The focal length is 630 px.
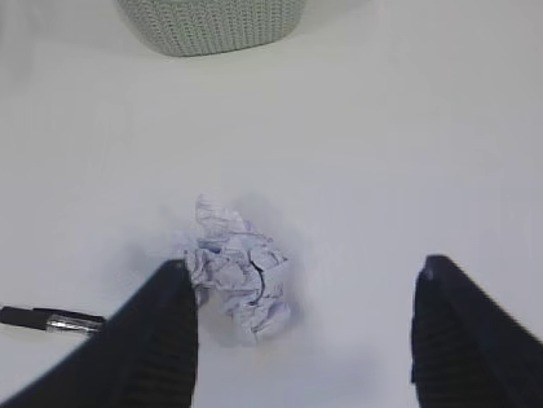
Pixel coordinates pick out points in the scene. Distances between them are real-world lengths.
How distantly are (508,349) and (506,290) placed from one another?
331 mm

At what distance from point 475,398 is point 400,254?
1.082 ft

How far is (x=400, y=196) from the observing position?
42.7 centimetres

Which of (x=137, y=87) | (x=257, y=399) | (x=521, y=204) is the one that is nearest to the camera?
(x=257, y=399)

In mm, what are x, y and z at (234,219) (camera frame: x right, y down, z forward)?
(-22, 9, 393)

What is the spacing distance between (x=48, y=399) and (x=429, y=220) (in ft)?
1.20

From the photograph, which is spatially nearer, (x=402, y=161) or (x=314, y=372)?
(x=314, y=372)

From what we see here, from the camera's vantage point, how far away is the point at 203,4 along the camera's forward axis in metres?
0.42

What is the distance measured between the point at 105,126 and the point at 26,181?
66 millimetres

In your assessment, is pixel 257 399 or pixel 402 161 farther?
pixel 402 161

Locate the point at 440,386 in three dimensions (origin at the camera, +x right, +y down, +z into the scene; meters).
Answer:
(0.027, 0.028, 0.102)

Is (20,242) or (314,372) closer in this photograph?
(314,372)

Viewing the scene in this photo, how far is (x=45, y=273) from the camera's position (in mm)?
424

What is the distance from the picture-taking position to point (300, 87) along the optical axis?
473 mm

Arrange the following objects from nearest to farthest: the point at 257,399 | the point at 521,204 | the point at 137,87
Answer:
1. the point at 257,399
2. the point at 521,204
3. the point at 137,87

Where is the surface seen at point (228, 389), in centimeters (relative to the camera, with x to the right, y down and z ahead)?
(-2.5, 10.6, 38.3)

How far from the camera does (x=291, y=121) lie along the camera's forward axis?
18.13 inches

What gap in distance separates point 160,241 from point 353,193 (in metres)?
0.13

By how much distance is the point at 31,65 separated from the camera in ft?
1.65

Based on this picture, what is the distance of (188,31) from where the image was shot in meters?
0.45

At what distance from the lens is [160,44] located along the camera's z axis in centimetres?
47.6

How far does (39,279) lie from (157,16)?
0.19 meters

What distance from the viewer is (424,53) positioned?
0.48 metres
